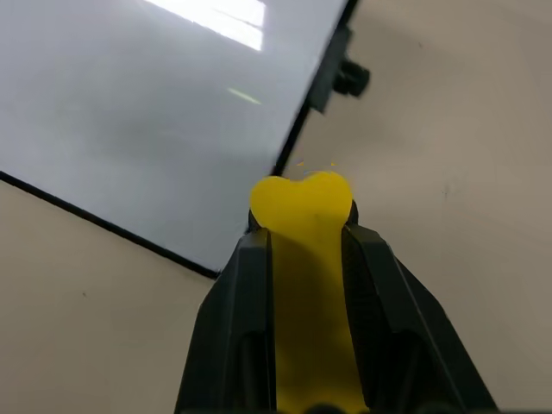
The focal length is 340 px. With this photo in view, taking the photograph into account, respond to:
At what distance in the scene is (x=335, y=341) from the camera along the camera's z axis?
3.55 inches

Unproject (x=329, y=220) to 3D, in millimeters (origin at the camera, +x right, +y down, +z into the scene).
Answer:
(16, 4, 97)

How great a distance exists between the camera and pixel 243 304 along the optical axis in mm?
65

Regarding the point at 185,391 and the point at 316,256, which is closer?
the point at 185,391

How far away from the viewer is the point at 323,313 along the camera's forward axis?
9.2 centimetres

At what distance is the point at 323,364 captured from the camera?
0.288 ft

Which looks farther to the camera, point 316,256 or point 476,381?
point 316,256

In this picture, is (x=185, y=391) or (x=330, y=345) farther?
(x=330, y=345)

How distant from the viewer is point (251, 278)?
6.9cm

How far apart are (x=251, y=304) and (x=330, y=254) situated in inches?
1.46

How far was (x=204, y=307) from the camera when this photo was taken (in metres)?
0.067

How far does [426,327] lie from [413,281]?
0.011m

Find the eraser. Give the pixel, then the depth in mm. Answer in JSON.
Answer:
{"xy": [304, 260], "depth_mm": 94}

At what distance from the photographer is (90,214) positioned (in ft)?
0.568

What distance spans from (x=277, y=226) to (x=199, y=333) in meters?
0.041

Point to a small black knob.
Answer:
[351, 78]

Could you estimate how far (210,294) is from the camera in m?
0.069

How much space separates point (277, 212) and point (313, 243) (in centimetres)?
1.4

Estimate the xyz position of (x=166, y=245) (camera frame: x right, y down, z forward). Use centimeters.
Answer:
(-5.2, 1.9, 16.7)
